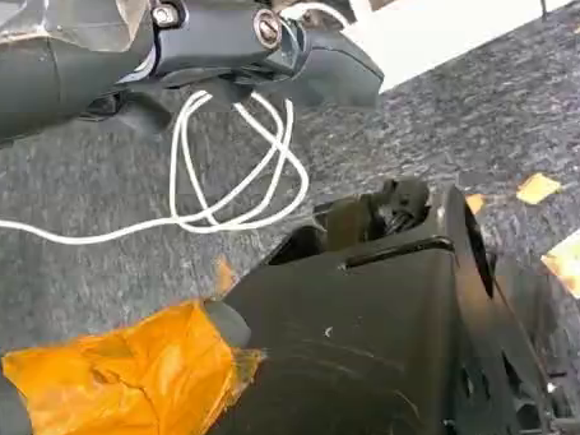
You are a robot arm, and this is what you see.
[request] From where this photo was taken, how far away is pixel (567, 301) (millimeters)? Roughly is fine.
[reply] 526
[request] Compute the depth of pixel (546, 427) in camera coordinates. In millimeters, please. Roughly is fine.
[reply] 491
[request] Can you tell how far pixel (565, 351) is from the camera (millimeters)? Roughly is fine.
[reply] 523
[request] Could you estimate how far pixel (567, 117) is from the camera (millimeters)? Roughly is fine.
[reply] 542
